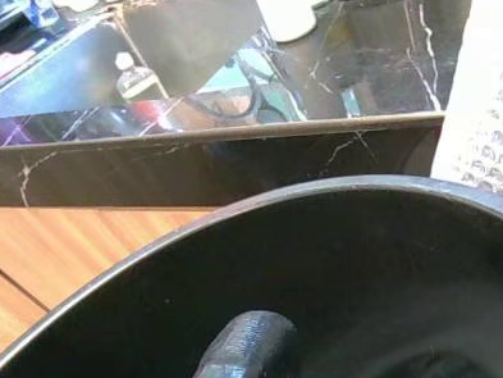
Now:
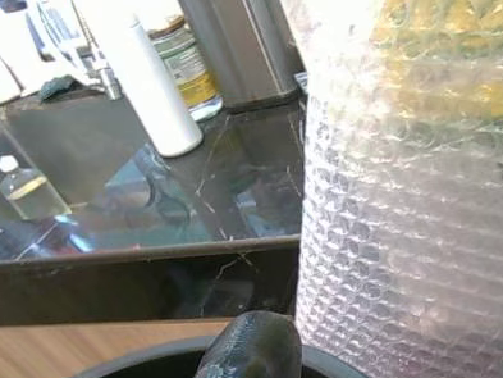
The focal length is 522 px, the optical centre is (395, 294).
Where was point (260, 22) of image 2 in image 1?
out of view
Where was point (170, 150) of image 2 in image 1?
[286, 35]
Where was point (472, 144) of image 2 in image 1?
out of view
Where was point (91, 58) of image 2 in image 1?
out of view
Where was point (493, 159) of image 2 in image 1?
out of view
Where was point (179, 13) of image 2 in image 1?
out of view
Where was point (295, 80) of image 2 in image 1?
out of view
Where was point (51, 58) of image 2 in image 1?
out of view
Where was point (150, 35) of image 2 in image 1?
out of view
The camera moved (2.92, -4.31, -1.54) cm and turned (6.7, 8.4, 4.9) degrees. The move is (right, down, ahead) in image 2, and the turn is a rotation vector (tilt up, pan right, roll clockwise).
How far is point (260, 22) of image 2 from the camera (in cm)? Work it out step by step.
Match in image 1: out of view, so can't triangulate
Depth by eye ≈ 60.2 cm
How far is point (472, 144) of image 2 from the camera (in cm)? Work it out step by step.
Match in image 1: out of view, so can't triangulate
Depth by eye ≈ 16.0 cm
